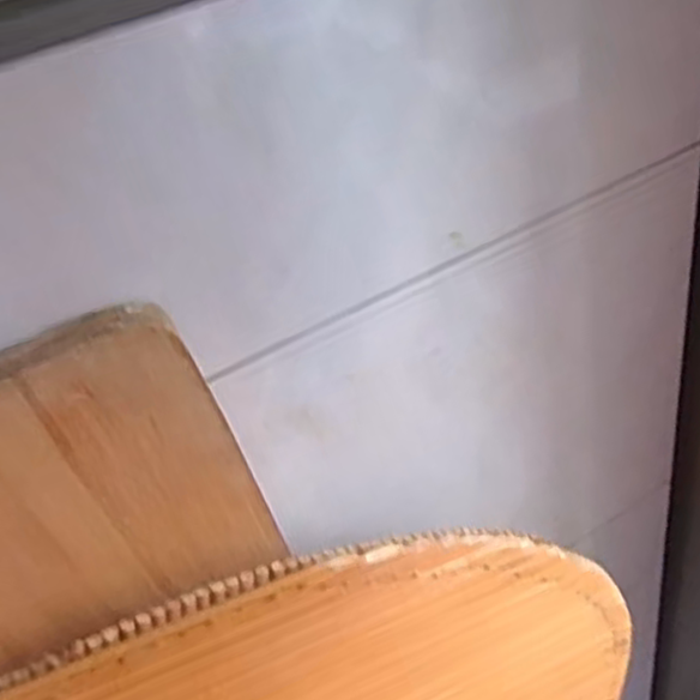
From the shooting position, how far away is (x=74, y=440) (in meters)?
0.324

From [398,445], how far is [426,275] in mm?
104

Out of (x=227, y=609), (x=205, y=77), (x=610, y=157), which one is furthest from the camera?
(x=610, y=157)

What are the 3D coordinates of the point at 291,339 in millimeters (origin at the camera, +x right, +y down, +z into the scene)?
(-22, -4, 367)

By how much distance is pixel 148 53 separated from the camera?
0.283 meters

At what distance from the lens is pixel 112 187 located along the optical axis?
301 mm

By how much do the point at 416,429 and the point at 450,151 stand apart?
15.2cm

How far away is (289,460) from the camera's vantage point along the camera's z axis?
1.359 feet

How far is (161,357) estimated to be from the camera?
0.320 meters

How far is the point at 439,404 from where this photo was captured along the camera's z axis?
17.30 inches

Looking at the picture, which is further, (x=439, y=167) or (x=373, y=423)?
(x=373, y=423)

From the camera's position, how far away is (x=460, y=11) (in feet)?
1.055

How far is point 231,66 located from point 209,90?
0.011m

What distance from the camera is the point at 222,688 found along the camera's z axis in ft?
1.226

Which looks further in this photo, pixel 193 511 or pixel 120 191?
pixel 193 511

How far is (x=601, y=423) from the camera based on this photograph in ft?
1.747

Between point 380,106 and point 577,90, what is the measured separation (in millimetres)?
99

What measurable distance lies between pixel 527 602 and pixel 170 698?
0.192 metres

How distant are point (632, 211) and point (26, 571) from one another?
12.69 inches

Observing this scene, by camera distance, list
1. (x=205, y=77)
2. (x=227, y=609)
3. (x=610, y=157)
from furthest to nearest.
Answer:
(x=610, y=157), (x=227, y=609), (x=205, y=77)

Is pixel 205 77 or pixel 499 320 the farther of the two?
pixel 499 320

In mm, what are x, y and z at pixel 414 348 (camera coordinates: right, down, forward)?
(32, -1, 402)

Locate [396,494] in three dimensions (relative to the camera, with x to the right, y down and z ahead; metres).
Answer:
(0.027, 0.080, 0.467)
